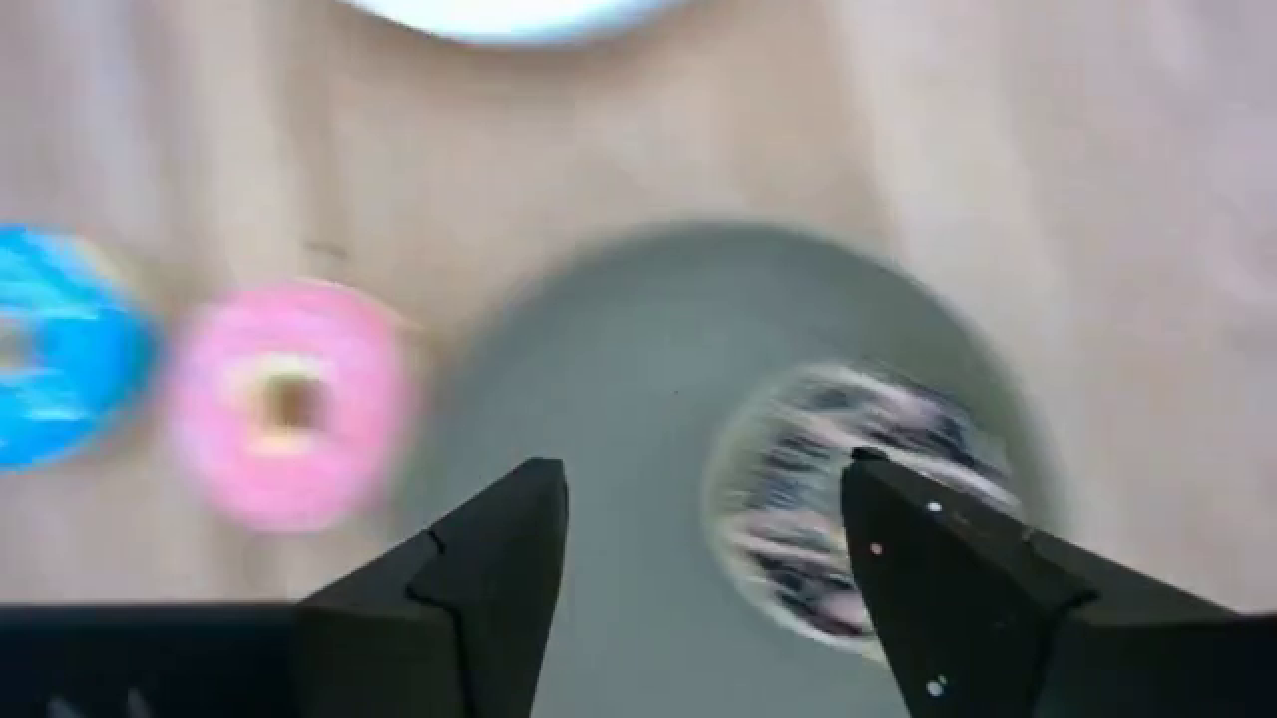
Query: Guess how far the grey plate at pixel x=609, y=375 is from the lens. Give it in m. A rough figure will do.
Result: The camera is 0.22 m from the grey plate at pixel x=609, y=375.
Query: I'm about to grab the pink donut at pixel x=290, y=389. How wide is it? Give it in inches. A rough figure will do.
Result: Just about 3 in.
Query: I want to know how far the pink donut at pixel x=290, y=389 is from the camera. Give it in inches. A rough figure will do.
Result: Roughly 8 in.
